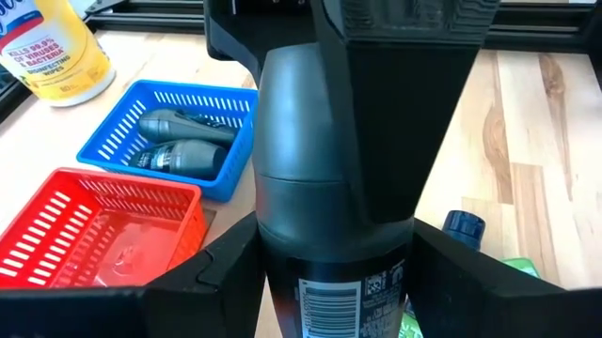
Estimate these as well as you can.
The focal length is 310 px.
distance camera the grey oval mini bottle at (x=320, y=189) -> around 2.8 inches
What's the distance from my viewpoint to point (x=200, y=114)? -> around 13.5 inches
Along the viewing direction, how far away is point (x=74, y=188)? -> around 11.2 inches
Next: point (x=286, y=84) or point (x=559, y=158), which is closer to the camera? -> point (x=286, y=84)
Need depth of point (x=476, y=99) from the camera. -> around 13.3 inches
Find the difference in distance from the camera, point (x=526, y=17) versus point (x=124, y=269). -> around 4.4 inches
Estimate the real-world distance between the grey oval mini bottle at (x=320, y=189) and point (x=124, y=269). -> around 10.9 inches
